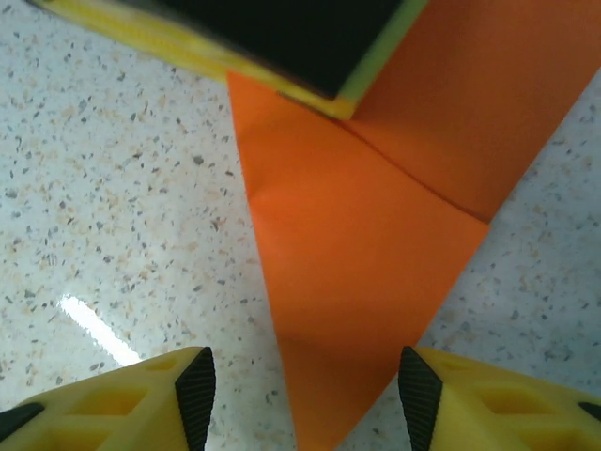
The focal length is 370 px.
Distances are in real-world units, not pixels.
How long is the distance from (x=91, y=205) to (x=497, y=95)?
147 mm

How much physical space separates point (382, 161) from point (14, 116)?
0.456ft

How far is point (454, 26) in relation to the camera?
0.130 m

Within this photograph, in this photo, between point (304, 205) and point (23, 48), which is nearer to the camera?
point (304, 205)

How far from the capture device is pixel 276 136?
126 mm

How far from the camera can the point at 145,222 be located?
129 millimetres

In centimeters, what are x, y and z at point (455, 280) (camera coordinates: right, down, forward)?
(4.9, 1.6, 11.7)

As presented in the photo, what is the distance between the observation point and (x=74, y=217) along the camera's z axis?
0.429 feet

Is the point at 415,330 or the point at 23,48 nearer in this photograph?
the point at 415,330

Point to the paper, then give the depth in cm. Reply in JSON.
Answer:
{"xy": [366, 272], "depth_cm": 11.8}

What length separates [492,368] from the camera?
75 mm

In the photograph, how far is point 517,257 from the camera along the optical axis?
0.118 meters

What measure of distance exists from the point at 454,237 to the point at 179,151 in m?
0.099

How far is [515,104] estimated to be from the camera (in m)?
0.124

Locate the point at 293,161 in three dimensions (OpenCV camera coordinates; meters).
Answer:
(-0.003, -0.023, 0.124)

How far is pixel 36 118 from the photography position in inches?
5.43

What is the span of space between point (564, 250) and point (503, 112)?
0.050 meters
